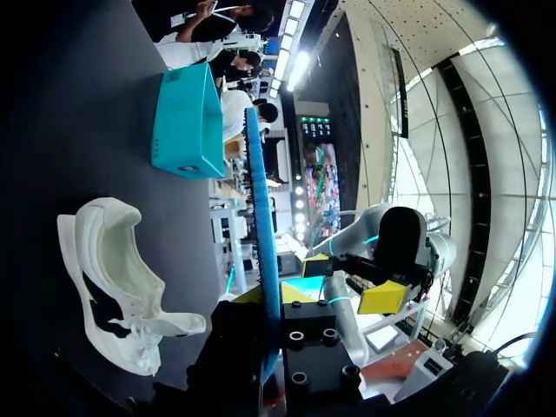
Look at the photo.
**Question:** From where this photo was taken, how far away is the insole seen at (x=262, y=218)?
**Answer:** The camera is 7.7 centimeters from the insole seen at (x=262, y=218).

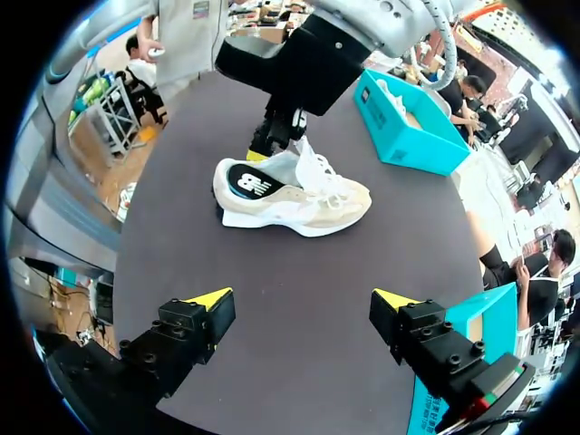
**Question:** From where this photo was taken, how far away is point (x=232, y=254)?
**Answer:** The camera is 32.0 centimeters from point (x=232, y=254).

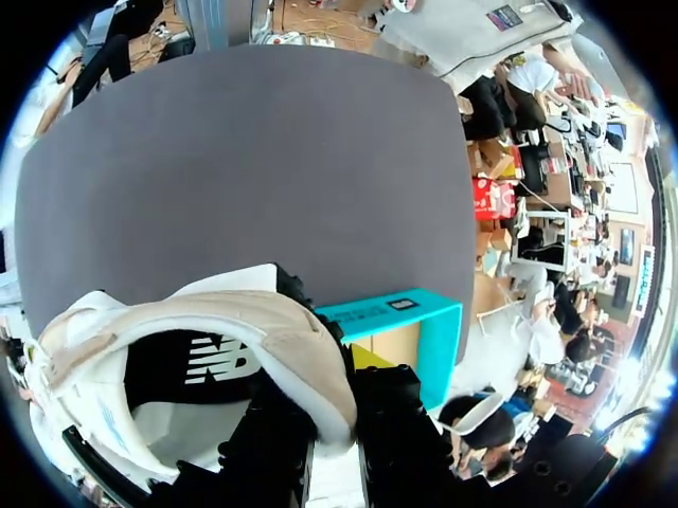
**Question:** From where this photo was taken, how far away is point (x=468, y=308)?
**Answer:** The camera is 62.2 centimeters from point (x=468, y=308).

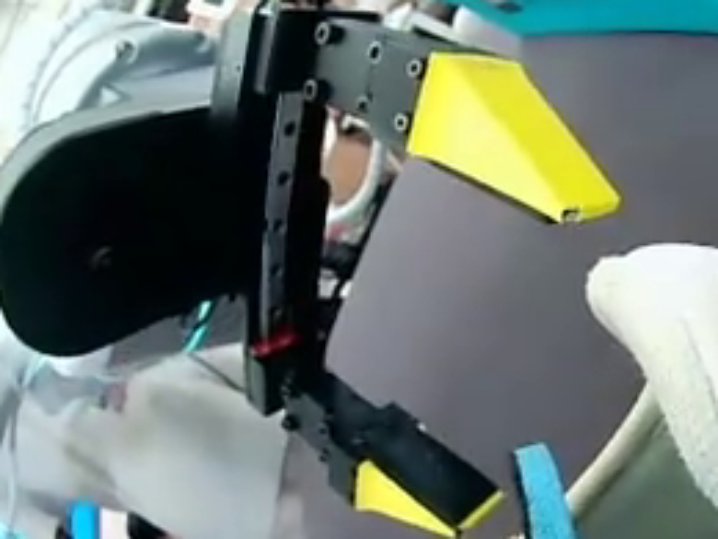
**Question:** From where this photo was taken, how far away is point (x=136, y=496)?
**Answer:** The camera is 90.2 centimeters from point (x=136, y=496).

